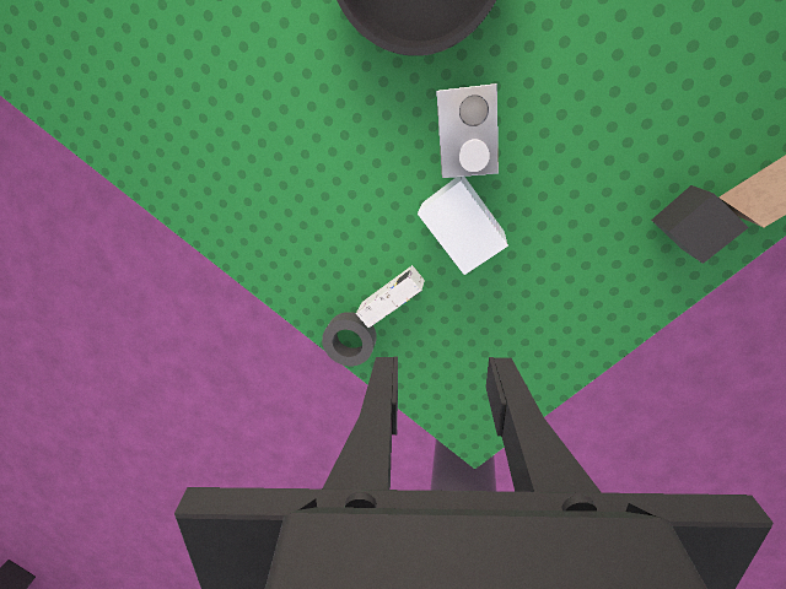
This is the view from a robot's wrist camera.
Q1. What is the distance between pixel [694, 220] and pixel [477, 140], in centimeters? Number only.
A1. 18.3

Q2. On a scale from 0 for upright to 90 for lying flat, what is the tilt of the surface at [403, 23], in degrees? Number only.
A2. 90

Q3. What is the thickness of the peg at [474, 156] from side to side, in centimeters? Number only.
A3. 2.2

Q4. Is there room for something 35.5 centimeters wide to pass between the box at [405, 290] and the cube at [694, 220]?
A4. Nope

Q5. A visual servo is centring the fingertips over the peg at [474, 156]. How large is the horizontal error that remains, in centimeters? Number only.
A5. 3.3

